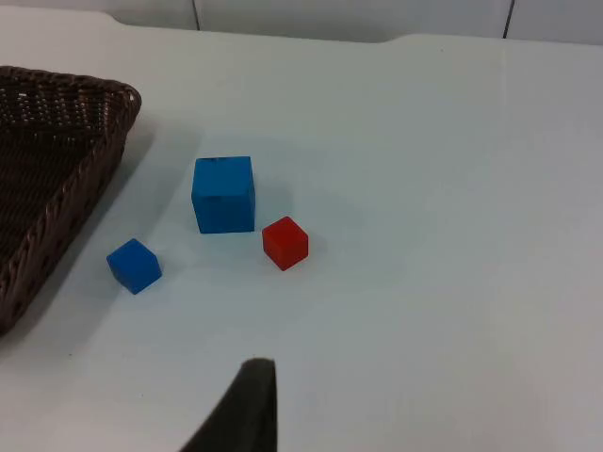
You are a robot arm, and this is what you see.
Which is farther out, the surface at [393, 142] or the surface at [142, 435]? The surface at [393, 142] lies farther out.
Please determine whether the surface at [15, 428] is closer to the camera than the surface at [309, 191]. Reply YES or NO. YES
Depth of the surface at [499, 145] from the viewer? (Unit: centimeters) Approximately 58.1 cm.
